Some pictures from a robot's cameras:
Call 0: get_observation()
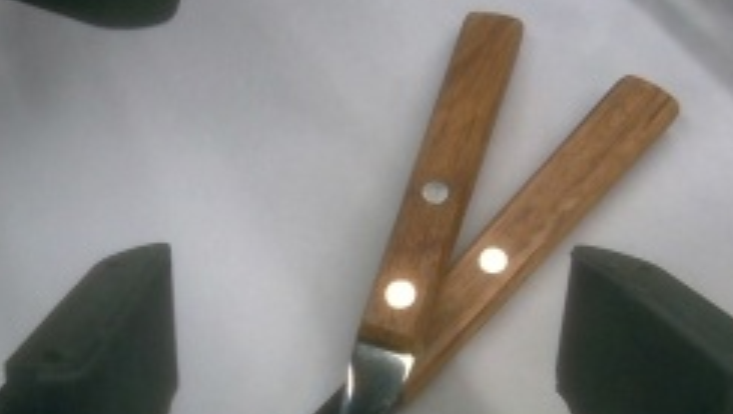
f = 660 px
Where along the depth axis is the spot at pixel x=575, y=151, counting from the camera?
That's 159 mm.
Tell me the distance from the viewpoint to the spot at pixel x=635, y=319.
83 mm or so.
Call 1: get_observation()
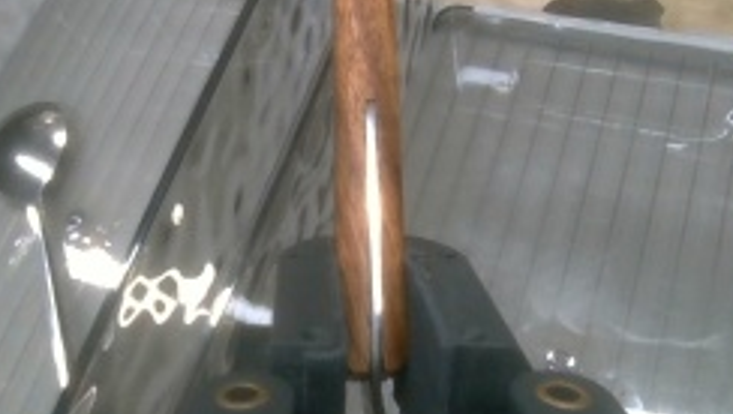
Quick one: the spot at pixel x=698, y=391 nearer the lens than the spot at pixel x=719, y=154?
yes
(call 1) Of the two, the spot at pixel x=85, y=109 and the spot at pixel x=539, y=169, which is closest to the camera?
the spot at pixel x=539, y=169
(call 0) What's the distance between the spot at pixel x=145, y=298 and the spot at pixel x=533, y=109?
Somewhere around 126 mm.
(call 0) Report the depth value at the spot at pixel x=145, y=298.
Roughly 81 mm.
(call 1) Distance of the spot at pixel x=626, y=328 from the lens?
It's roughly 202 mm from the lens.
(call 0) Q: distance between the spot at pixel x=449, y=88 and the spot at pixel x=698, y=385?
Estimated: 107 mm.
